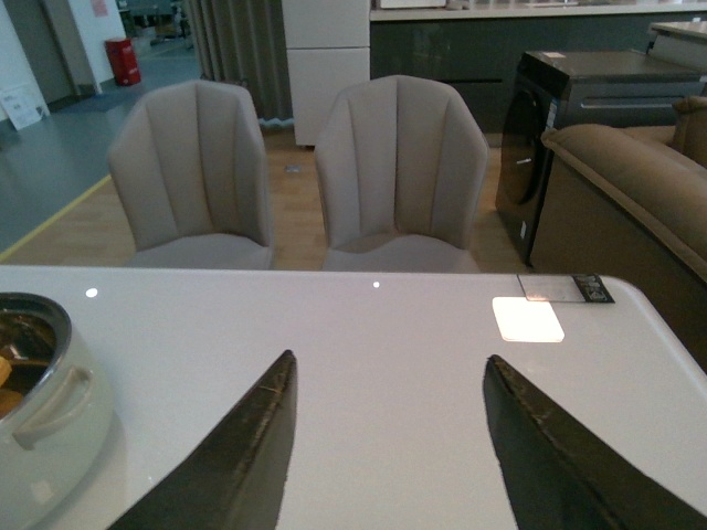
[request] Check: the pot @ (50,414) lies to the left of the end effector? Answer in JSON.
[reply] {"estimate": true}
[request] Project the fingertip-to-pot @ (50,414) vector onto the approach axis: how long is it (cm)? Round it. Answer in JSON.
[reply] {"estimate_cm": 18}
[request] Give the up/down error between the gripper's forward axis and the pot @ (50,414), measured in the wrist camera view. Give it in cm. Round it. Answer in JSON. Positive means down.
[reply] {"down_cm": 22}
